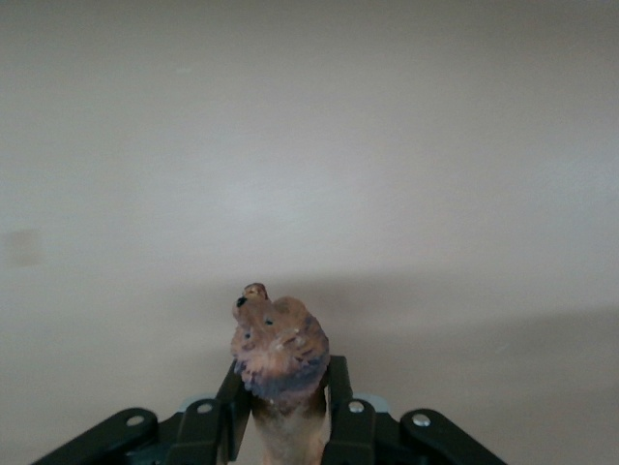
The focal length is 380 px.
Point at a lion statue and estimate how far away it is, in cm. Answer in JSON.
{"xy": [280, 358], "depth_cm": 11.7}
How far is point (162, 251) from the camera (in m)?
0.309
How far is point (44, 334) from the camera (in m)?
0.304
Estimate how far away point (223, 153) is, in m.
0.311
